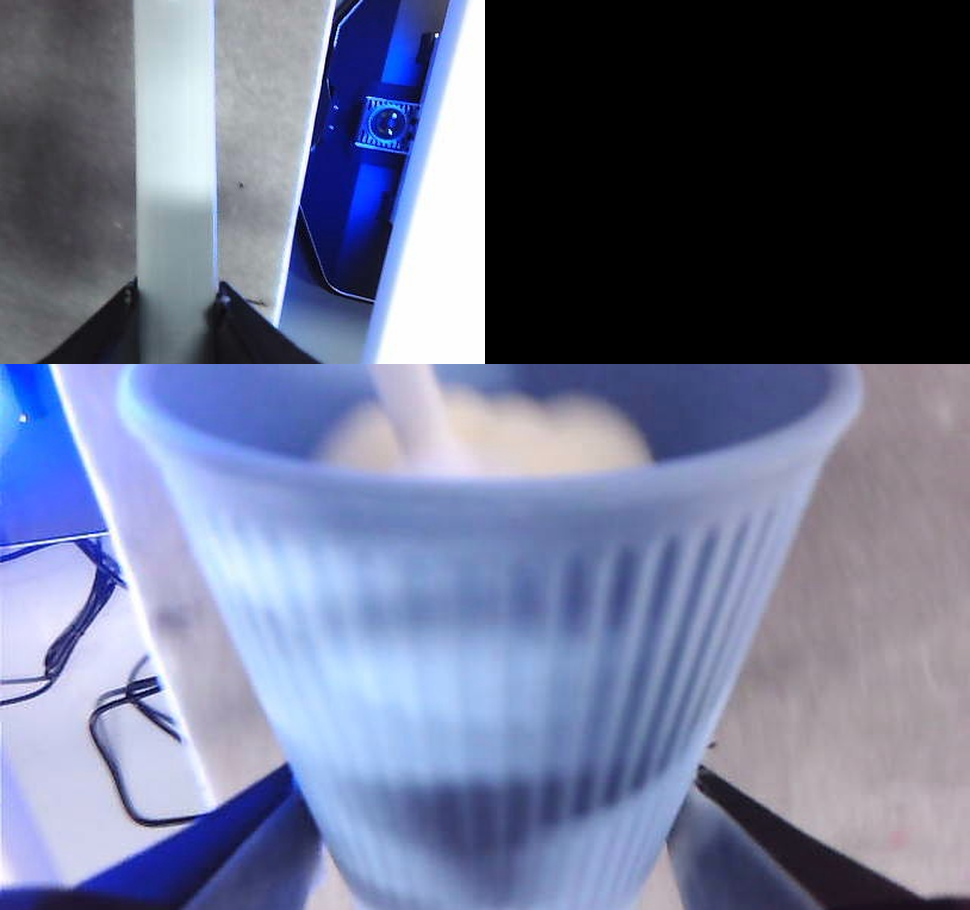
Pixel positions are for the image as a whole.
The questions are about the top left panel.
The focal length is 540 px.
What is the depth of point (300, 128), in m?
0.210
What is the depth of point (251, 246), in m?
0.217
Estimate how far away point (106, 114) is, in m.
0.220
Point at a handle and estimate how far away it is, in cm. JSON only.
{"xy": [171, 204], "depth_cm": 11.7}
